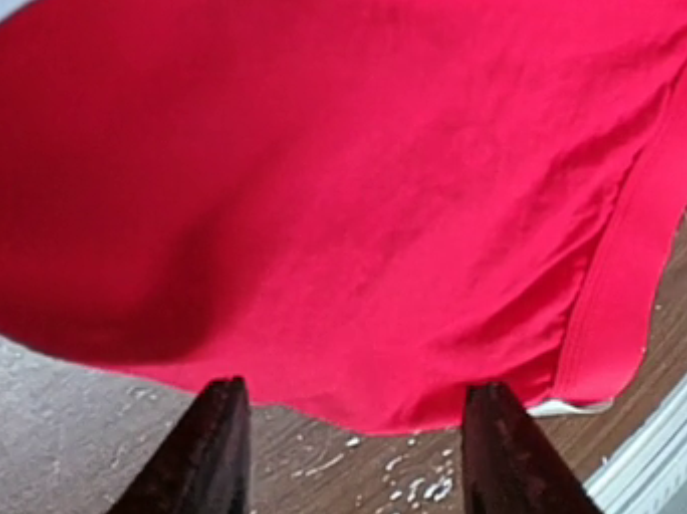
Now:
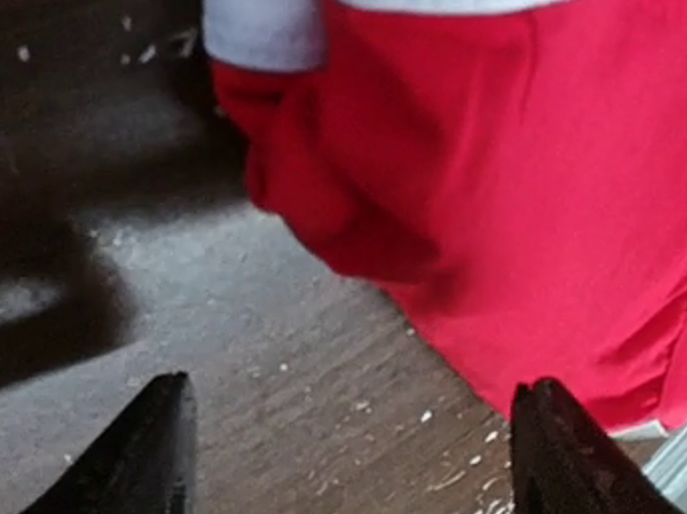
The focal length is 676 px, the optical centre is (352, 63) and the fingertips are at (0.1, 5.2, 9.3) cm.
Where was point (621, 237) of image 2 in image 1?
[442, 205]
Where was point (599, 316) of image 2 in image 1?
[433, 298]
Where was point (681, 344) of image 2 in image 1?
[582, 308]
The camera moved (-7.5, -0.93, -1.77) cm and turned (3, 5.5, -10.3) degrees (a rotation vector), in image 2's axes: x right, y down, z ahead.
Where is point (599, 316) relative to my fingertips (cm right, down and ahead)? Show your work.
Same point in image 1: (433, 298)
Lens distortion: too large to triangulate
Estimated depth ≈ 16.7 cm
Right of the camera ≈ 6.7 cm
Down from the camera ≈ 6.9 cm
Offset = (right, down, depth) - fingertips = (6.7, 6.9, 16.7) - (0.1, 5.2, 9.3) = (6.6, 1.7, 7.4) cm
Between the fingers? no
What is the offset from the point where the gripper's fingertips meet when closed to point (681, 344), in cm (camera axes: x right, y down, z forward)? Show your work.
Same point in image 1: (582, 308)
Lens distortion: too large to triangulate
Estimated depth ≈ 19.6 cm
Right of the camera ≈ 11.1 cm
Down from the camera ≈ 9.5 cm
Offset = (right, down, depth) - fingertips = (11.1, 9.5, 19.6) - (0.1, 5.2, 9.3) = (11.0, 4.3, 10.3) cm
Between the fingers? no
